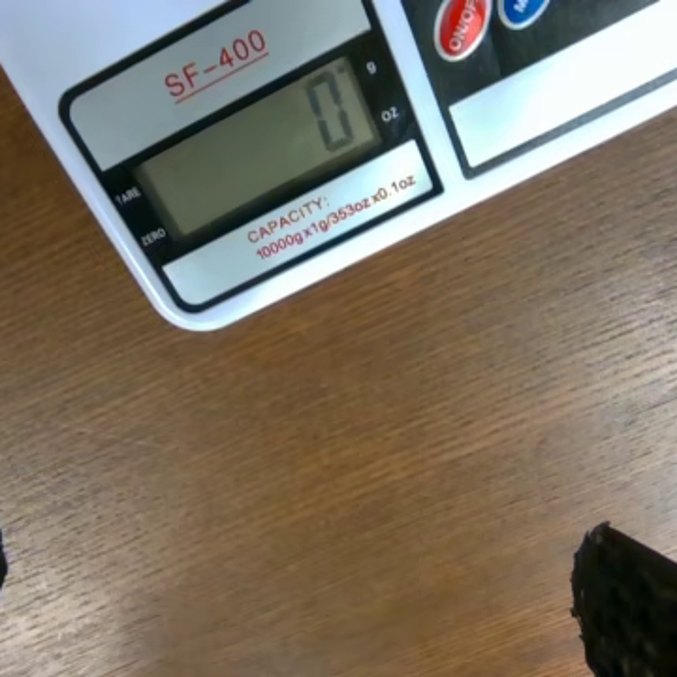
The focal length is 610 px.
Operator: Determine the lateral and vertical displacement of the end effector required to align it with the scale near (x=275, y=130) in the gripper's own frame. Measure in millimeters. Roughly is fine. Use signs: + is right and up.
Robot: -5, 54
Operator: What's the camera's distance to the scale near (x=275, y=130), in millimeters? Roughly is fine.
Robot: 134
